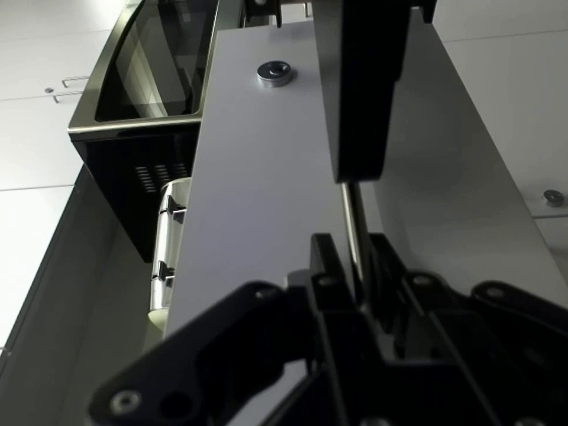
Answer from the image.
[request] Camera-to-slim silver bar handle at x=354, y=218 range (centimeters)? Round it.
[reply] 16 cm
[request] For my depth test, please say which of the spot at x=20, y=178 and the spot at x=560, y=250 is the farther object.
[reply] the spot at x=20, y=178
[request] How much distance separates the camera from the spot at x=181, y=194 (centimeters)? Round it.
[reply] 80 cm
[request] I'd like the distance from the camera to the spot at x=503, y=261. Measure in centimeters. Round it.
[reply] 17 cm
